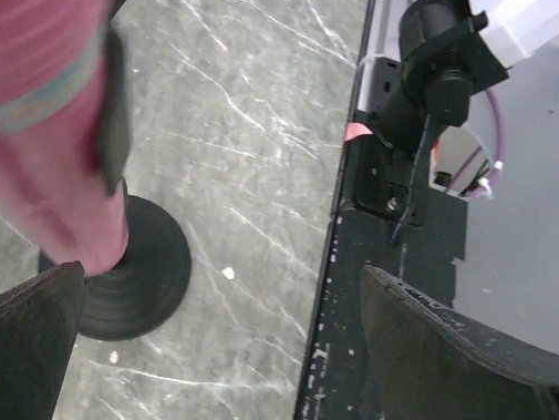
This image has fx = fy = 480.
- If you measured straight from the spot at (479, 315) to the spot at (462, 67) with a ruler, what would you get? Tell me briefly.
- That's roughly 20.7 cm.
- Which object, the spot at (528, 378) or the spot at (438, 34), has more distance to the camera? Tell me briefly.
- The spot at (438, 34), by depth.
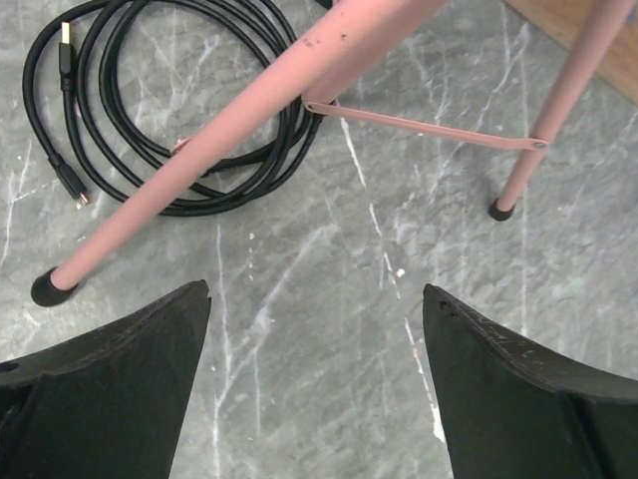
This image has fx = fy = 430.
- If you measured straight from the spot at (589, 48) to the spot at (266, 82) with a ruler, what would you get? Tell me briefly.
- That's roughly 13.6 cm.
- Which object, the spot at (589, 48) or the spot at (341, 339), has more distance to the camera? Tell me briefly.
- The spot at (341, 339), by depth.
